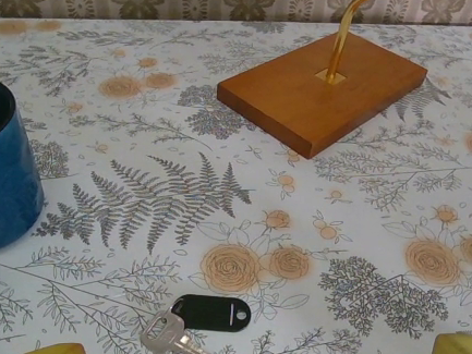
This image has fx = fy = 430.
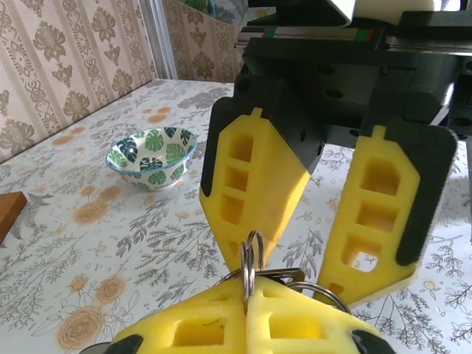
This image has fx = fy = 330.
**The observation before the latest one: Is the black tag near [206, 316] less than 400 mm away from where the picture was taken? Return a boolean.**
true

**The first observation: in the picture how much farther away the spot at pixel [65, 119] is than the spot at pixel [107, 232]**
I'd say 91 mm.

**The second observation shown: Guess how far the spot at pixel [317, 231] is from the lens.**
363 mm or so.

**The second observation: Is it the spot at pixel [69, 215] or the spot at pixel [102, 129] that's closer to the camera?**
The closer one is the spot at pixel [69, 215].

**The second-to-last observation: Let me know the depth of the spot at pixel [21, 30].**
That's 504 mm.

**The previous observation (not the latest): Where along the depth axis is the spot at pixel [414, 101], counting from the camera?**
About 458 mm.

